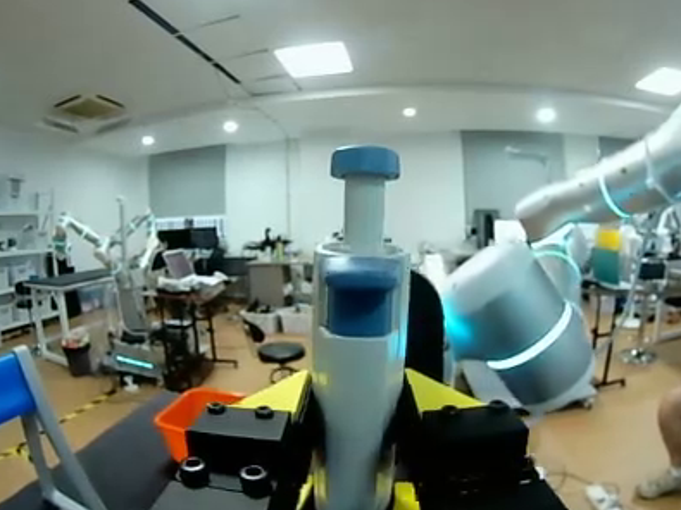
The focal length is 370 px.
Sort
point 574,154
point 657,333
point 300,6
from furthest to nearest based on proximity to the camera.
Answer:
1. point 574,154
2. point 657,333
3. point 300,6

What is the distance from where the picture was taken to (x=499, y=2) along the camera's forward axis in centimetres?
187.8

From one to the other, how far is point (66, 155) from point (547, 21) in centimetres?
589.1

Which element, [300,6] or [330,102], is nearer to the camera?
[300,6]

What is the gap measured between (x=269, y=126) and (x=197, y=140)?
1282 millimetres

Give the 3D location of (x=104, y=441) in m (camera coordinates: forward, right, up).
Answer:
(0.535, -0.460, -0.369)

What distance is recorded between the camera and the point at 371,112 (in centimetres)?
426.7

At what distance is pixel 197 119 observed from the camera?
4092mm

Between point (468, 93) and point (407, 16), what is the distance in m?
1.553

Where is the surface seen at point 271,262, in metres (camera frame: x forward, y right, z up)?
(4.004, -0.760, -0.090)

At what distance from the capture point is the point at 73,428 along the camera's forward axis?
159.9 centimetres

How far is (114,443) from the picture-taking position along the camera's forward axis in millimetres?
538

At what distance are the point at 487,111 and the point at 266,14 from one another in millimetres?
3060

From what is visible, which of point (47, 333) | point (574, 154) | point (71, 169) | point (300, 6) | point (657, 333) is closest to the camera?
point (300, 6)

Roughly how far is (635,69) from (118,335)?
5355mm

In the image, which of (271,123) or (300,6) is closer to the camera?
(300,6)

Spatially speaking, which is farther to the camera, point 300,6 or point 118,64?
point 118,64

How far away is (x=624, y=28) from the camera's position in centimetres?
174.6

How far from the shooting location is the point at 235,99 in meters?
3.782

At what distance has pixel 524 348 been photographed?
289mm

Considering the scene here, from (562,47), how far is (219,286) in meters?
3.383

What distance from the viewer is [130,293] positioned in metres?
2.627

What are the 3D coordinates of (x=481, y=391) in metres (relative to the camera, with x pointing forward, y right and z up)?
(2.042, 0.865, -0.860)
